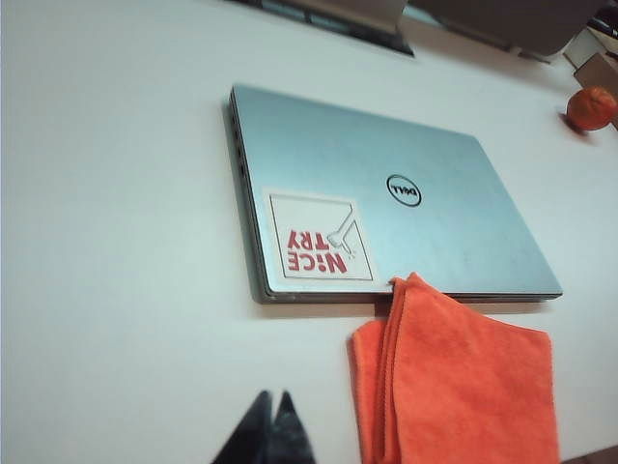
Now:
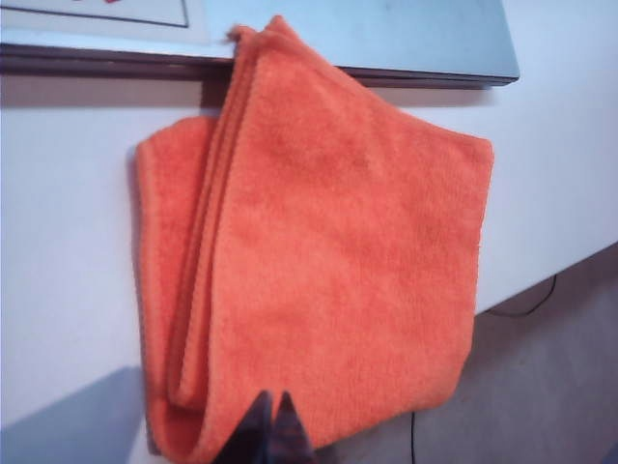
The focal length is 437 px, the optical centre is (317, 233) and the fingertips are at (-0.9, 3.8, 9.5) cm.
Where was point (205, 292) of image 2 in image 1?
[390, 408]
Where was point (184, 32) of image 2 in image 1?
[371, 282]
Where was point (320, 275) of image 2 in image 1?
[449, 409]
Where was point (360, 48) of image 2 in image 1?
[454, 281]
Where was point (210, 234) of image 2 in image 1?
[389, 378]
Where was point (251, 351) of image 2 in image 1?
[418, 444]
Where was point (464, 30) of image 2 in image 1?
[517, 266]
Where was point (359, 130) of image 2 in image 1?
[461, 326]
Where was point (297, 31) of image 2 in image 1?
[422, 277]
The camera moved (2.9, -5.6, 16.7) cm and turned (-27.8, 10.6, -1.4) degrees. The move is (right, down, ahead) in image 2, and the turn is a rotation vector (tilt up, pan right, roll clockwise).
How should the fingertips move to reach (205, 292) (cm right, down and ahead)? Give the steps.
In image 1: (390, 408)
Lens distortion: small
With the camera's turn undone = (390, 408) rotated by (27.8, -10.6, 1.4) degrees = (303, 187)
Shift in y = 187 − 292 = -105 px
Pixels from centre = 187 − 233 = -46 px
Depth = (focal length × move down − pixels from centre × move ahead) ÷ shift = (437 × (-5.6) − (-46) × 16.7) ÷ (-105) = (-2447.2 − (-768.2)) ÷ (-105) = -1679 ÷ (-105) = 16.0 cm
Right of the camera = (x − centre x) × depth ÷ focal length = (205 − 317) × 16.0 ÷ 437 = -4.1 cm
Down from the camera = (y − centre y) × depth ÷ focal length = (292 − 233) × 16.0 ÷ 437 = 2.2 cm
Offset = (right, down, depth) − fingertips = (-4.1, 2.2, 16.0) − (-0.9, 3.8, 9.5) = (-3.2, -1.6, 6.5) cm
Is that point where the fingertips would close? no
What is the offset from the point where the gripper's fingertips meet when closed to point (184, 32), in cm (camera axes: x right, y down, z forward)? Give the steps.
In image 1: (371, 282)
Lens distortion: small
With the camera's turn undone = (371, 282) rotated by (27.8, -10.6, 1.4) degrees = (291, 62)
Shift in x = 291 − 184 = 107 px
Pixels from centre = 291 − 317 = -26 px
Depth = (focal length × move right − pixels from centre × move ahead) ÷ shift = (437 × 2.9 − (-26) × 16.7) ÷ 107 = (1267.3 − (-434.2)) ÷ 107 = 1701.5 ÷ 107 = 15.9 cm
Right of the camera = (x − centre x) × depth ÷ focal length = (184 − 317) × 15.9 ÷ 437 = -4.8 cm
Down from the camera = (y − centre y) × depth ÷ focal length = (32 − 233) × 15.9 ÷ 437 = -7.3 cm
Offset = (right, down, depth) − fingertips = (-4.8, -7.3, 15.9) − (-0.9, 3.8, 9.5) = (-3.9, -11.1, 6.4) cm
Is that point where the fingertips would close? no
